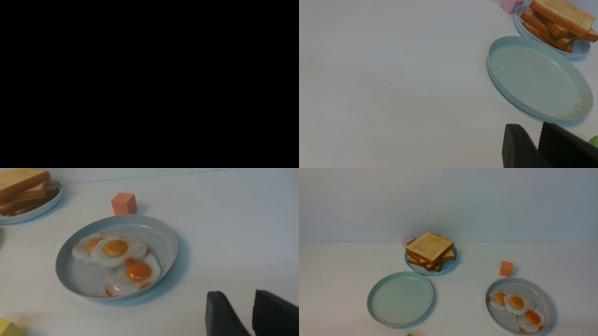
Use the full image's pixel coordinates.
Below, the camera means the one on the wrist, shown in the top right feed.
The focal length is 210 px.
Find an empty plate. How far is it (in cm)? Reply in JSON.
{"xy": [537, 76], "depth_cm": 36.4}
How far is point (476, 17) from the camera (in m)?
0.45
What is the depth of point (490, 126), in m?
0.27
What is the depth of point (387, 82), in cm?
26.6
